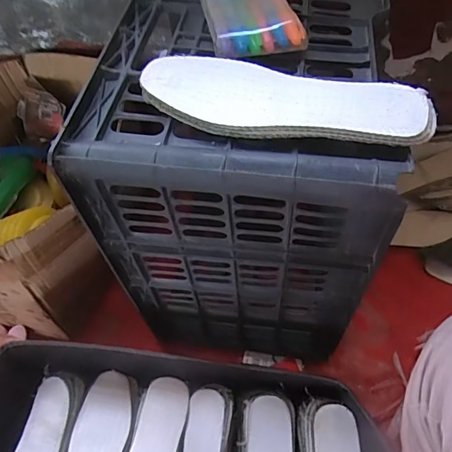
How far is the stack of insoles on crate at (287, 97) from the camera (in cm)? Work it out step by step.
Opposite edges: (139, 84), (436, 122)
Actual span ≈ 24.6 cm
Span in the image = sqrt((436 - 139)^2 + (122 - 84)^2) = 299 px
Focal length ≈ 430 px
Depth = focal length * actual span / span in the image = 430 * 24.6 / 299 = 35.4 cm
